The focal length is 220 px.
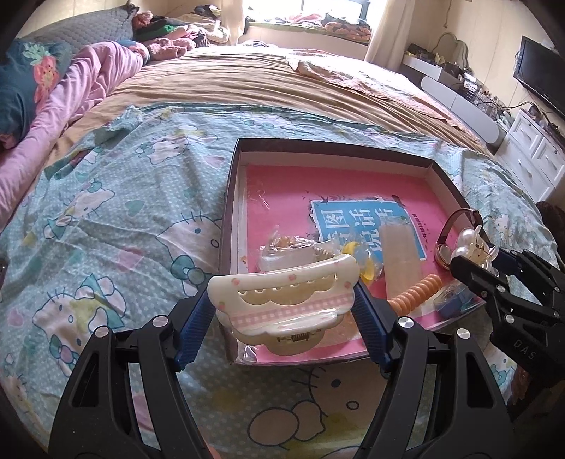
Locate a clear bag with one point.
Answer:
(282,252)

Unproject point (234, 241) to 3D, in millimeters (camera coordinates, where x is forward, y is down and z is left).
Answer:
(180, 13, 40)

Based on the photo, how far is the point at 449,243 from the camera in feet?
0.712

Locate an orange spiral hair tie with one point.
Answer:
(415,293)

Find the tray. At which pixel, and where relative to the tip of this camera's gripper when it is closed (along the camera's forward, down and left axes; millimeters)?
(230, 197), offset (53, -59, 45)

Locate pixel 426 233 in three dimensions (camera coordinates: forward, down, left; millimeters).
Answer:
(221, 10, -174)

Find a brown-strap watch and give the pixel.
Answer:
(443, 255)

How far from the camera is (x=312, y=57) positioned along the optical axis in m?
0.974

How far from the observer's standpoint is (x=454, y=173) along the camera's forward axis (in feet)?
1.068

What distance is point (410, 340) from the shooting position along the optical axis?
0.062 m

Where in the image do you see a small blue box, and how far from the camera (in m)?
[451, 300], 0.145 m

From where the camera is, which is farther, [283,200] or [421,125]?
[421,125]

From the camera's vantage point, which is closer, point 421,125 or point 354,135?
point 354,135

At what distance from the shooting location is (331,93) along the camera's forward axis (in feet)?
1.662

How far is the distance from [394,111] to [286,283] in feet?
2.036

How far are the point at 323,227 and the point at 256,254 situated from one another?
2.80 inches

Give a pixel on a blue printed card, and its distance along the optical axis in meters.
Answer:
[363,220], 0.221 meters

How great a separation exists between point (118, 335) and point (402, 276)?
201 millimetres

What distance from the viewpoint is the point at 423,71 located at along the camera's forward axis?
149.1 centimetres

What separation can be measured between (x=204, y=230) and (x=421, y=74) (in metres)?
2.666

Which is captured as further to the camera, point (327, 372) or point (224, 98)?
point (224, 98)

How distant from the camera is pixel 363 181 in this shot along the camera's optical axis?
268 millimetres

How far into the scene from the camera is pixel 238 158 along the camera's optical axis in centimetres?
22.9
